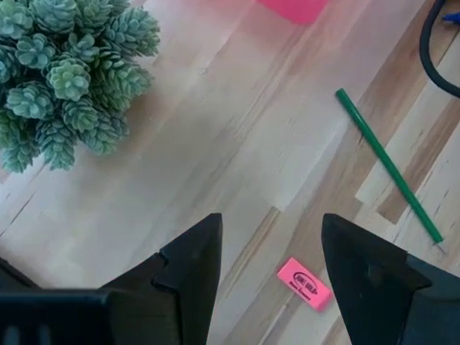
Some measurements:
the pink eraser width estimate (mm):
21
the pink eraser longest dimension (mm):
52
